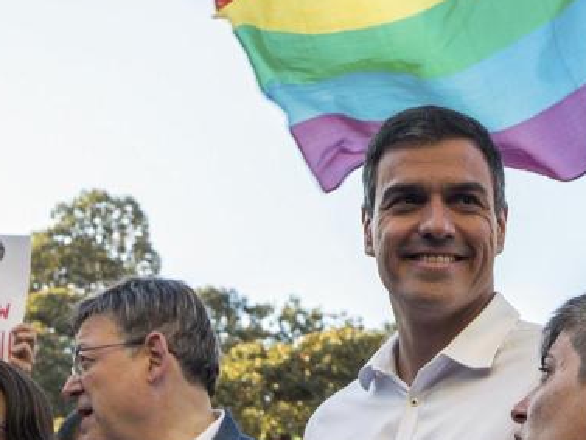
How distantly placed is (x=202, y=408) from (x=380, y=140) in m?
1.00

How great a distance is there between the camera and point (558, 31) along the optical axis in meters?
5.75

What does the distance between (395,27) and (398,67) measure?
19 cm

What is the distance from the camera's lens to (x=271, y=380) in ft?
80.1

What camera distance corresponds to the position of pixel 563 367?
9.77 ft

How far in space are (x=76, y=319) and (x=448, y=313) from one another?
1.32m

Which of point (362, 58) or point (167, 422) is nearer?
point (167, 422)

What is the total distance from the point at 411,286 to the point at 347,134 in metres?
2.48

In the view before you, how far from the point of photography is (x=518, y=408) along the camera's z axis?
3.12 metres

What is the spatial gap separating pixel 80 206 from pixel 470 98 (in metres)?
22.1

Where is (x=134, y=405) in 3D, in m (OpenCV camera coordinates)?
(-0.44, 0.51, 4.27)

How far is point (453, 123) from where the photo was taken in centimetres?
385

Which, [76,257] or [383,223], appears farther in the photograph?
[76,257]

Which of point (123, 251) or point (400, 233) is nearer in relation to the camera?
point (400, 233)

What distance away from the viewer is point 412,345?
12.5 feet

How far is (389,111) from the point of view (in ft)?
20.1

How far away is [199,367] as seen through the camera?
14.6 feet

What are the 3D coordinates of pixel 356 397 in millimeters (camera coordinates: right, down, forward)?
(165, 456, 3945)

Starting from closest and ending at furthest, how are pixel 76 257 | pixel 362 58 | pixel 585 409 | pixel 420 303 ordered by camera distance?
pixel 585 409 → pixel 420 303 → pixel 362 58 → pixel 76 257

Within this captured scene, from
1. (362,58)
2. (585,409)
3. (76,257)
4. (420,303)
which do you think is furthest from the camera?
(76,257)

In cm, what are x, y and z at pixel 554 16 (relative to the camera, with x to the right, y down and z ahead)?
(100, -78, 578)

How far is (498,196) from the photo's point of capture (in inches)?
154

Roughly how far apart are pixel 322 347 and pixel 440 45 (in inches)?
750
